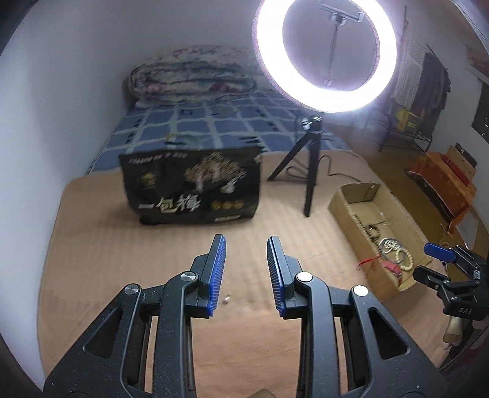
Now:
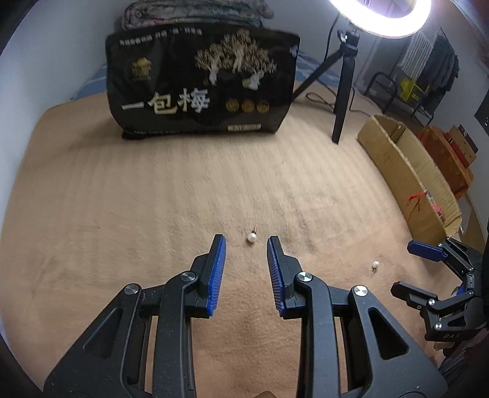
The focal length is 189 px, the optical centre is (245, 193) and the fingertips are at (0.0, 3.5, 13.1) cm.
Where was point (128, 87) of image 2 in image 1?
[140, 192]
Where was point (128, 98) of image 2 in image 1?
[142, 200]
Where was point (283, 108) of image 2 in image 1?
[254, 202]
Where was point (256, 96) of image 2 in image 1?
[233, 197]
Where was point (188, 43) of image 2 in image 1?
[178, 163]
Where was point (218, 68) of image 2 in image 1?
[202, 180]
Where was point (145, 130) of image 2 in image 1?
[156, 220]
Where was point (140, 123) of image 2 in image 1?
[152, 216]
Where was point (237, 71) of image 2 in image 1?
[215, 181]
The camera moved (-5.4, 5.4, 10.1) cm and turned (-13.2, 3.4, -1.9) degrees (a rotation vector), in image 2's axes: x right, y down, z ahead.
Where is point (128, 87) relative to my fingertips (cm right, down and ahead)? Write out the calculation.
Same point in image 1: (140, 192)
Lens distortion: too large to triangulate
Depth by eye ≈ 16.4 cm
Right of the camera ≈ -13.8 cm
Down from the camera ≈ -12.5 cm
Offset = (right, down, depth) − fingertips = (-13.8, -12.5, 16.4) − (0.0, 3.5, 13.1) = (-13.8, -16.0, 3.3) cm
Between the fingers? no
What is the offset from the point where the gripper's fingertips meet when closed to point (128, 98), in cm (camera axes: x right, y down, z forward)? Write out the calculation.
Same point in image 1: (142, 200)
Lens distortion: too large to triangulate
Depth by eye ≈ 17.3 cm
Right of the camera ≈ -14.1 cm
Down from the camera ≈ -11.4 cm
Offset = (right, down, depth) − fingertips = (-14.1, -11.4, 17.3) − (0.0, 3.5, 13.1) = (-14.1, -14.9, 4.2) cm
Between the fingers? no
